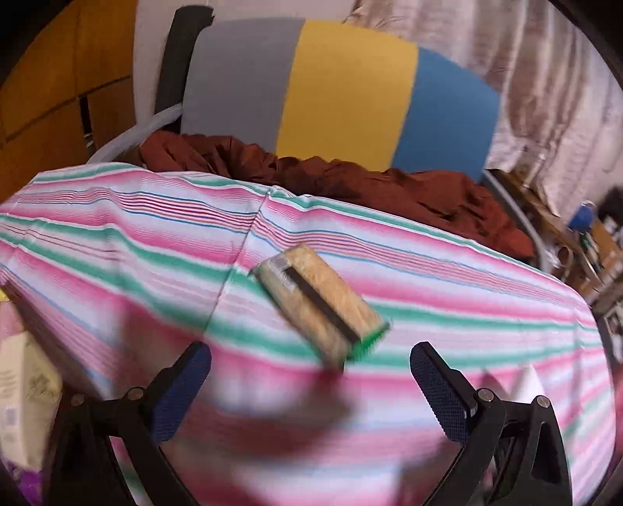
Need depth of the surface at [464, 334] from the camera.
A) 123 mm
B) 193 mm
C) 78 mm
D) 304 mm
-> B)
Need depth of the surface at [132, 143] from the camera.
A) 226 mm
B) 317 mm
C) 161 mm
D) 445 mm
-> D)
Need depth of the surface at [380, 285] from the camera.
A) 211 mm
B) 130 mm
C) 50 mm
D) 81 mm
-> A)
Need depth of the surface at [496, 215] from the camera.
A) 2179 mm
B) 1000 mm
C) 459 mm
-> C)
Need depth of the surface at [247, 172] from the camera.
A) 319 mm
B) 471 mm
-> A)
